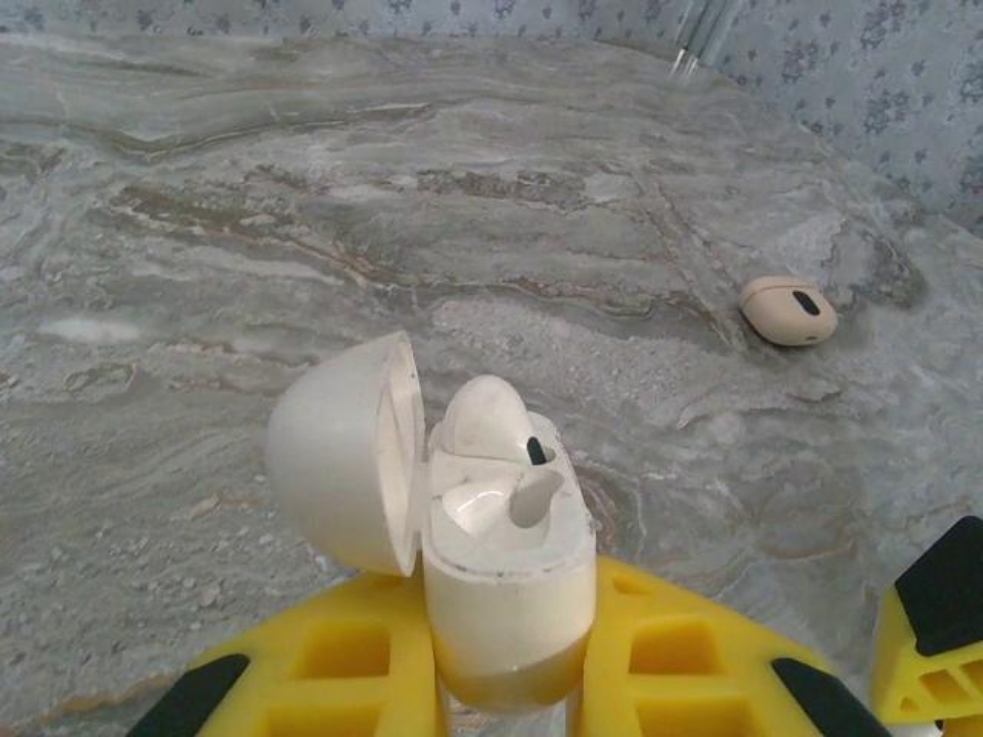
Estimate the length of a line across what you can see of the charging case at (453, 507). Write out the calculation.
Real size ~ 4.2 cm
Edge pixels: (319, 364), (585, 647)
Size in the image = sqrt((585 - 319)**2 + (647 - 364)**2) = 388 px
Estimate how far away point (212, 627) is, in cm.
17.2
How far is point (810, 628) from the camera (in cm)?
22.6
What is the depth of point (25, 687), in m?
0.152
